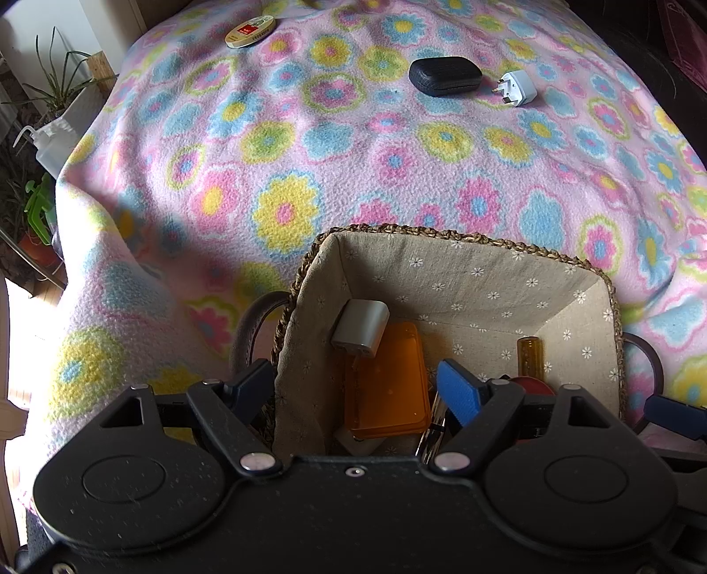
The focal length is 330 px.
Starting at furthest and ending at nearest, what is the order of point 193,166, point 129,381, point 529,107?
point 529,107
point 193,166
point 129,381

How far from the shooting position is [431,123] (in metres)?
0.267

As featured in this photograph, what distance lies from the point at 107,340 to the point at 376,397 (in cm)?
17.4

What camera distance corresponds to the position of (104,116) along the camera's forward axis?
308 mm

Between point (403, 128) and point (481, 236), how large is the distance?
0.121 m

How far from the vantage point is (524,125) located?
28.9 centimetres

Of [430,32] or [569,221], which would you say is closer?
[569,221]

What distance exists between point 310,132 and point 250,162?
0.058m

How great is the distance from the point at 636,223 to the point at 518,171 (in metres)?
0.129

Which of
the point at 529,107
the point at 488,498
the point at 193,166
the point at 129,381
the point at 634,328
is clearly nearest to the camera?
the point at 488,498

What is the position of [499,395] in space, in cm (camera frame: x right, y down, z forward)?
(4.3, 3.3, 8.9)

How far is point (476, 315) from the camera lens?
263 millimetres

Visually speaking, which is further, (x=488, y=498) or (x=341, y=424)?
(x=341, y=424)

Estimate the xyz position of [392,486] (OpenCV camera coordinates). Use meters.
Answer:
(0.007, 0.038, 0.054)

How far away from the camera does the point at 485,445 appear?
64 millimetres

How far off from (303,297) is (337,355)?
65mm

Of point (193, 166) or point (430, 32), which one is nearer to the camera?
point (193, 166)

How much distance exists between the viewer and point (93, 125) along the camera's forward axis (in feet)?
0.988

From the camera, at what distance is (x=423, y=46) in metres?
0.326

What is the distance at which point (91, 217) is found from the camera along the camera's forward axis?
0.645 ft

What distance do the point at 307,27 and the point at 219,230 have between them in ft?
0.963

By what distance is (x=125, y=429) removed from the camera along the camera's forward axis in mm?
61

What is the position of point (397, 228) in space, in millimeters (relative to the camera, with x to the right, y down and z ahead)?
(27, -39, 213)
